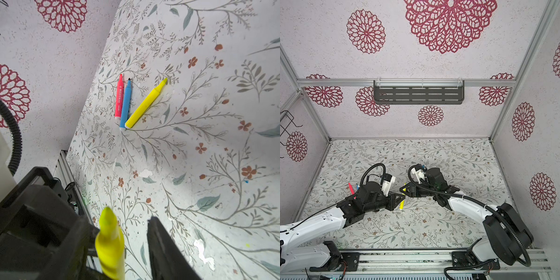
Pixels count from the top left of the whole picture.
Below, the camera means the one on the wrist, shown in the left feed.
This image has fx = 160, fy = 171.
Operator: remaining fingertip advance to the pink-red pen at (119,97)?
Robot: Approximately 330 millimeters.
